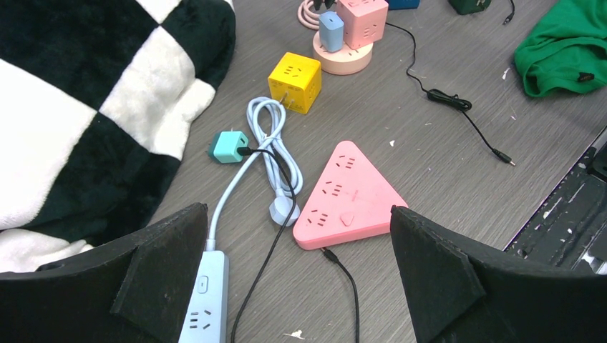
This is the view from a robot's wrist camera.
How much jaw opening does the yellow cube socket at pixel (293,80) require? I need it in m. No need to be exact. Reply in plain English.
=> The yellow cube socket at pixel (293,80) is roughly 0.08 m across.
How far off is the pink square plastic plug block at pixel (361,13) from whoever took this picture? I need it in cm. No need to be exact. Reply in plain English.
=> Seen from the camera, the pink square plastic plug block at pixel (361,13) lies at a depth of 45 cm.
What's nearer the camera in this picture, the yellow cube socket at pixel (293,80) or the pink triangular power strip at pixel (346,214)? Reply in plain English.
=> When the yellow cube socket at pixel (293,80) and the pink triangular power strip at pixel (346,214) are compared by distance to the camera, the closer is the pink triangular power strip.
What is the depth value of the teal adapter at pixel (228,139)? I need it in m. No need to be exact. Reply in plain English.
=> The camera is separated from the teal adapter at pixel (228,139) by 0.43 m.
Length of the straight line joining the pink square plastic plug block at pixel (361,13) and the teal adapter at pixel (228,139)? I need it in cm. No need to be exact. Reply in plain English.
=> From the pink square plastic plug block at pixel (361,13) to the teal adapter at pixel (228,139) it is 27 cm.
